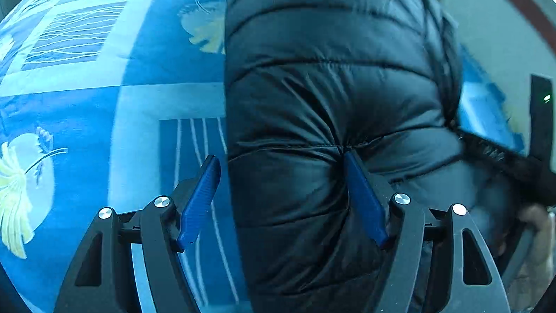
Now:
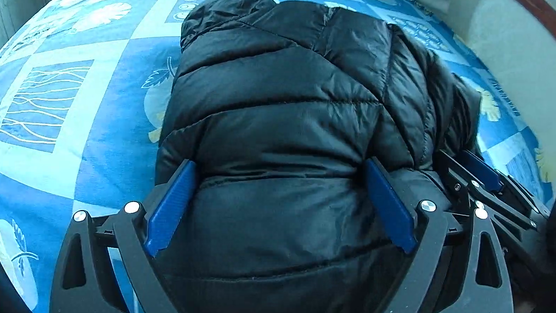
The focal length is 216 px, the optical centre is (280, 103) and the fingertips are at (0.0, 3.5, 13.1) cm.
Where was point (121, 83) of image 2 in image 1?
[158, 13]
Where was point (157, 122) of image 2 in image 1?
[195, 32]
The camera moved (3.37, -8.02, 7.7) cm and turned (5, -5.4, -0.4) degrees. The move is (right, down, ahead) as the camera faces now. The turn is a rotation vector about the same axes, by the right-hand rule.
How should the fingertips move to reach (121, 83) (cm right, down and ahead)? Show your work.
Same point in image 1: (158, 13)
Lens distortion: too large to triangulate
Depth by eye ≈ 18.9 cm
Right of the camera ≈ -17.6 cm
Down from the camera ≈ -2.2 cm
Offset = (right, down, depth) − fingertips = (-17.6, -2.2, 18.9) − (0.0, 3.5, 13.1) = (-17.6, -5.7, 5.8) cm
Is that point where the fingertips would close? no
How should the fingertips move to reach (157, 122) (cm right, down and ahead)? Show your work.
Same point in image 1: (195, 32)
Lens distortion: too large to triangulate
Depth by eye ≈ 17.1 cm
Right of the camera ≈ -11.1 cm
Down from the camera ≈ 1.7 cm
Offset = (right, down, depth) − fingertips = (-11.1, 1.7, 17.1) − (0.0, 3.5, 13.1) = (-11.1, -1.8, 4.0) cm
Is that point where the fingertips would close? no
